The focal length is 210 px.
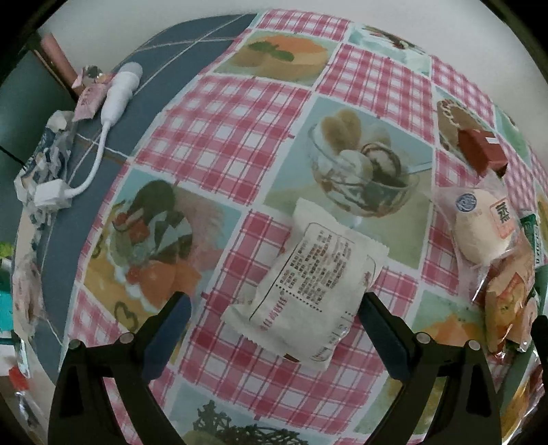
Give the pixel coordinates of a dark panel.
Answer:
(27, 103)

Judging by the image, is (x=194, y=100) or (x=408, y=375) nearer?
(x=408, y=375)

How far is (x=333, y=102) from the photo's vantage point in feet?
0.50

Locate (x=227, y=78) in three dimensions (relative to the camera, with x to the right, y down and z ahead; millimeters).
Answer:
(-47, -161, 169)

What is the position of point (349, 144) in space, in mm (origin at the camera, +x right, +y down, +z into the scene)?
(57, -68, 140)

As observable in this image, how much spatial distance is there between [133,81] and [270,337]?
0.31 metres

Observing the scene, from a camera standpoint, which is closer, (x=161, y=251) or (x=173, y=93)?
(x=161, y=251)

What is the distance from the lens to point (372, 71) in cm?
16.1

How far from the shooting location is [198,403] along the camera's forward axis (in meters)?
0.10

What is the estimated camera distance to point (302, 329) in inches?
3.79

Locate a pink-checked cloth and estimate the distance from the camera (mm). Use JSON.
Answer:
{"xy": [219, 137], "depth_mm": 149}

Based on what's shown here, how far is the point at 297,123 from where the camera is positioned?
0.484 feet

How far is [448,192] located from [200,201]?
0.20m

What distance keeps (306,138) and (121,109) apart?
8.58 inches

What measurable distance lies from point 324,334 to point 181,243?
10.4 centimetres

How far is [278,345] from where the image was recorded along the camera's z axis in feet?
0.32

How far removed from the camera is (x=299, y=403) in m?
0.10

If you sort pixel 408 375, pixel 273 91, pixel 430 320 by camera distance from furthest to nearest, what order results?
1. pixel 273 91
2. pixel 430 320
3. pixel 408 375

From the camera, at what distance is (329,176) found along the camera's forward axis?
5.31 inches
